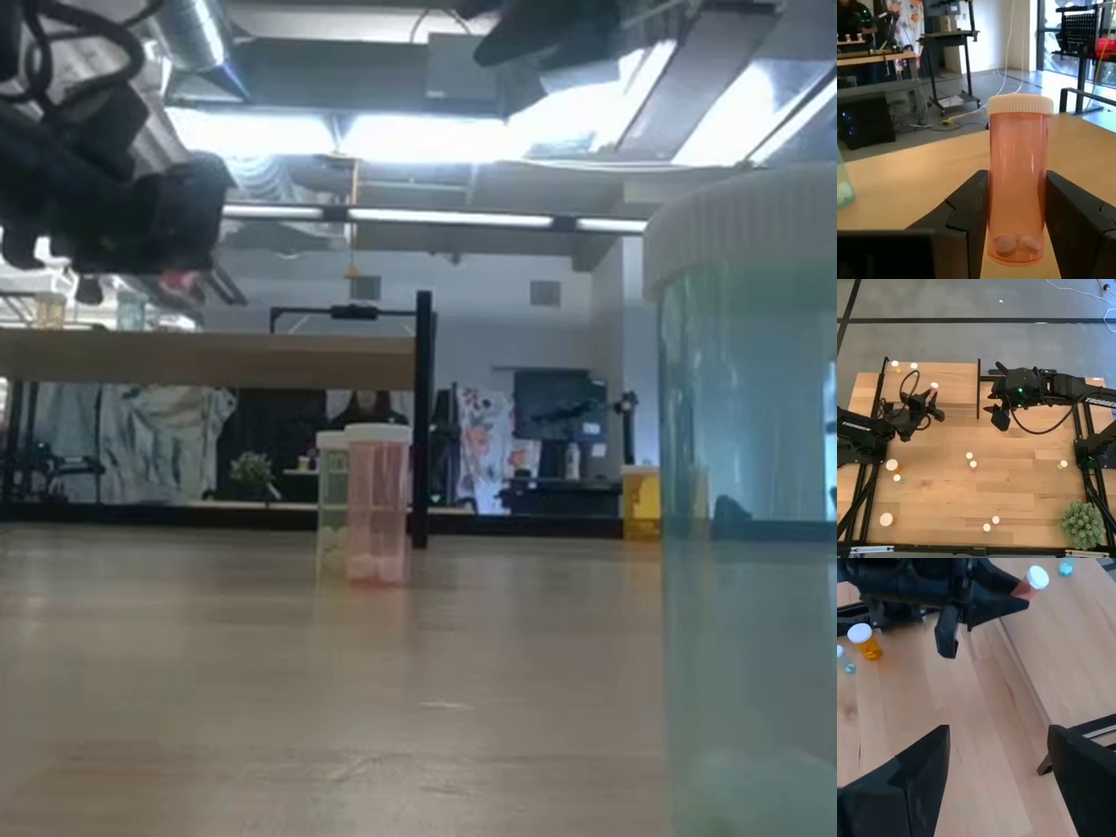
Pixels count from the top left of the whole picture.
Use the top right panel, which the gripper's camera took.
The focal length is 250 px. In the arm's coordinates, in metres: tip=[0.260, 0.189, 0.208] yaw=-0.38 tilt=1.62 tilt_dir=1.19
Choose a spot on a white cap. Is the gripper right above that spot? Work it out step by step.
White cap: pixel (1020, 105)
Going straight down, the gripper lands at: (1015, 186)
Offset right in the image: about 0.000 m
Offset up in the image: about -0.005 m, after correcting for the viewing angle (in raw pixels, the point is above the landing spot)
Image right, in the arm's axes = (cos(yaw), sin(yaw)) = (cos(-0.38), sin(-0.38)) = (0.929, -0.371)
Image up, in the arm's axes = (-sin(yaw), cos(yaw)) = (0.371, 0.929)
Move = offset right * image right + offset up * image up = 0.000 * (0.929, -0.371) + (-0.005) * (0.371, 0.929) = (-0.002, -0.005) m
Goal = tip + move = (0.260, 0.189) + (-0.002, -0.005) = (0.258, 0.184) m
Distance to move = sqrt((-0.002)^2 + (-0.005)^2) = 0.005 m
Lined up (within 0.02 m)? 0.005 < 0.02, so yes
